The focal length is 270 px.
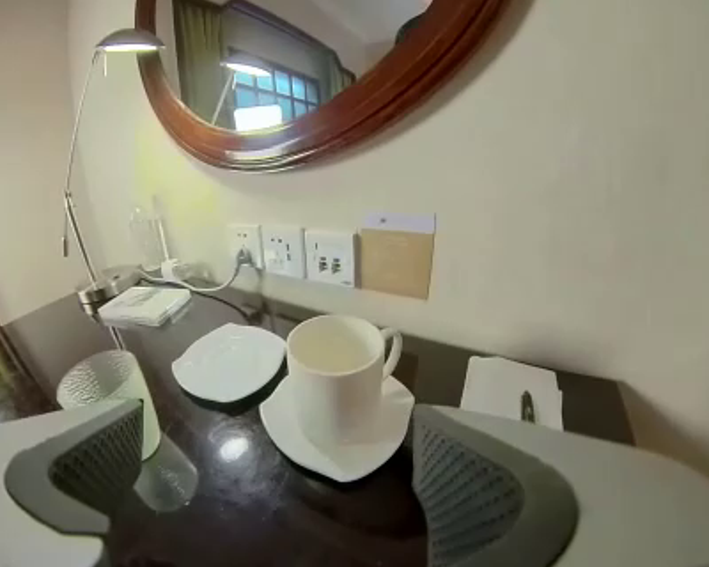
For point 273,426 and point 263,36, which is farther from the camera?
point 263,36

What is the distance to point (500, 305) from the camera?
1.139 feet

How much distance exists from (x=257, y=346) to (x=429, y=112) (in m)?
0.373

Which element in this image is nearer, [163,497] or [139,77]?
[163,497]

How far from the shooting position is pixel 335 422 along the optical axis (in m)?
0.212

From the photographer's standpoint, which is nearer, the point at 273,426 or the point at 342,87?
the point at 273,426

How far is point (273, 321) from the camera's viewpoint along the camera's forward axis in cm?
43.2

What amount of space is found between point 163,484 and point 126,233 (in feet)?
3.056

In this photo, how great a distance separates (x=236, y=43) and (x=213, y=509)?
622 mm

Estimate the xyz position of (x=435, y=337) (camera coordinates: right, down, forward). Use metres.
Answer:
(0.120, 0.079, 0.402)

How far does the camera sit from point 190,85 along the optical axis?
384 millimetres

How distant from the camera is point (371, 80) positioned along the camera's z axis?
281 mm

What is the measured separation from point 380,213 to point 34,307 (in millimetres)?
1408

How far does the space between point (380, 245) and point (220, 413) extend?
29.9cm

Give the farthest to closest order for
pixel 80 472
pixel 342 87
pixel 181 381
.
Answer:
pixel 342 87
pixel 181 381
pixel 80 472

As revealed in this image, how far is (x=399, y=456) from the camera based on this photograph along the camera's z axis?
0.756 feet

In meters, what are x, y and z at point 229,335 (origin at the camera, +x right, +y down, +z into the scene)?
(-0.183, 0.081, 0.364)

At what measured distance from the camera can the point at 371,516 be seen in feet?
0.588

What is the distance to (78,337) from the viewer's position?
0.323 metres

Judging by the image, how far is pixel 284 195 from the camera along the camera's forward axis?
415mm

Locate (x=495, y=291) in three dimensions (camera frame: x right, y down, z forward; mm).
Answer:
(182, 11, 344)

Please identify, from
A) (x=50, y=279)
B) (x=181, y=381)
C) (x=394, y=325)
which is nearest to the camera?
(x=181, y=381)

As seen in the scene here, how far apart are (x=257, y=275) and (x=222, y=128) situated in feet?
0.959
